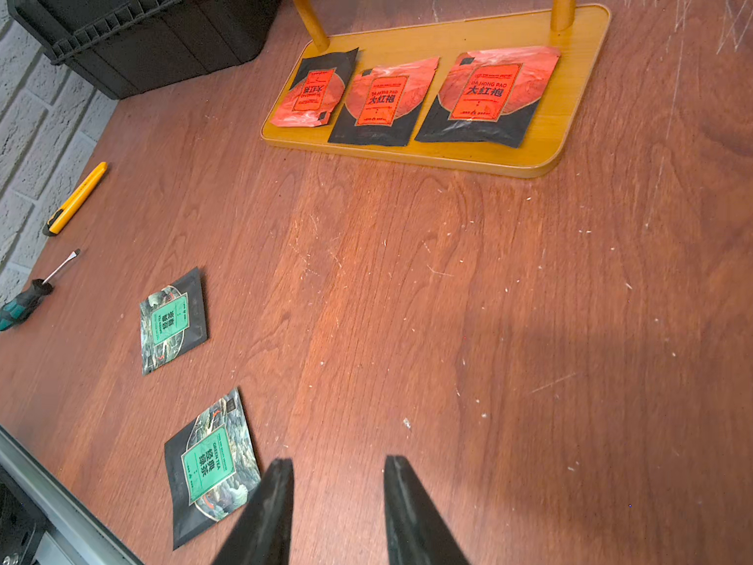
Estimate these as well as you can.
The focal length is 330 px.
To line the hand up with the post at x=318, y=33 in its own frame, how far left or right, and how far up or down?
left by 2.7 cm, then up by 15.9 cm
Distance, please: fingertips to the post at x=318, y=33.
40.9 cm
